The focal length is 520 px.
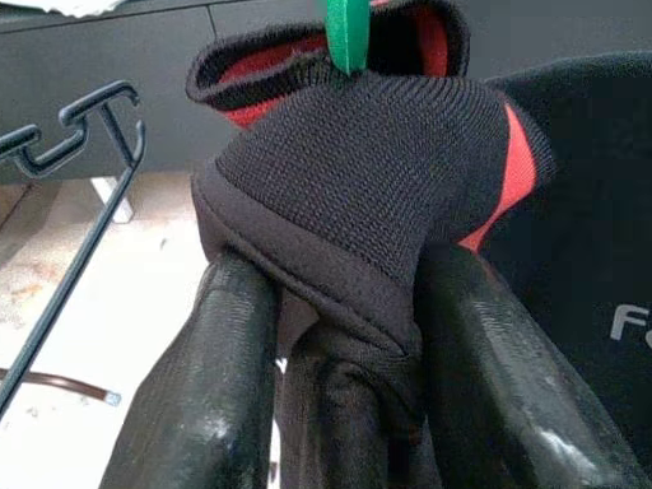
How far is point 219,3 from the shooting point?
783 millimetres

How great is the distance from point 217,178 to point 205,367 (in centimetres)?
3.6

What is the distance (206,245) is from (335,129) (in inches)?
1.25

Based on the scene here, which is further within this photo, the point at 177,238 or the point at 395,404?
the point at 177,238

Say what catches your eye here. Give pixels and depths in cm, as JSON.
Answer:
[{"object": "green hook", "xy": [345, 0], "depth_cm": 7.0}]

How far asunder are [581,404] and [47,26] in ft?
3.181

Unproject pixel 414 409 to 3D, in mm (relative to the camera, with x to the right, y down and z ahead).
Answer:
(14, 26, 83)

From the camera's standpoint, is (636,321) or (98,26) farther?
(98,26)

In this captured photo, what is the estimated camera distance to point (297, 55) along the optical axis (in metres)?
0.085

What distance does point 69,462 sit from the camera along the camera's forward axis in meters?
0.842

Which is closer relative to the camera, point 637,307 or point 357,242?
point 357,242

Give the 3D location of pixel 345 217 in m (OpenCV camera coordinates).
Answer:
(0.003, -0.004, 0.077)

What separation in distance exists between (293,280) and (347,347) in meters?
0.013

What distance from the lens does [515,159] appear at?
0.094 meters

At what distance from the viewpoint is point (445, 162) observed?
8.5 cm

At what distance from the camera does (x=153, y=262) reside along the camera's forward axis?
3.765 ft

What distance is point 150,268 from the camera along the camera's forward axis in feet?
3.726

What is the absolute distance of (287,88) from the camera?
3.34 inches
